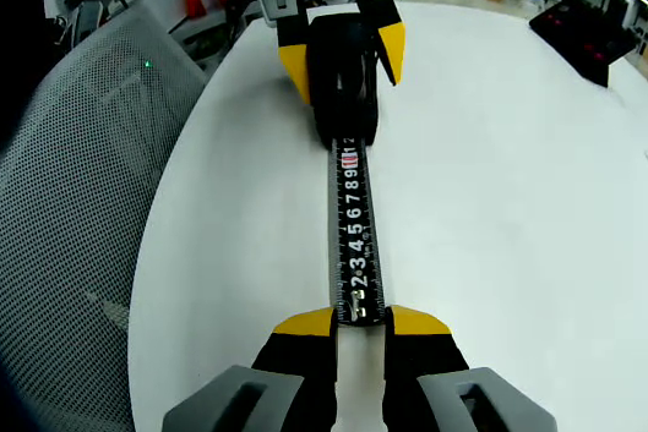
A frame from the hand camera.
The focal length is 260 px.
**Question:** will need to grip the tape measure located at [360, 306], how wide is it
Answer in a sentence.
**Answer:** To fit around the tape measure located at [360, 306], the fingers should spread 2.5cm.

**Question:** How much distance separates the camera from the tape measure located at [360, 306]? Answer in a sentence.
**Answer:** The camera sees the tape measure located at [360, 306] at a depth of 11.2cm.

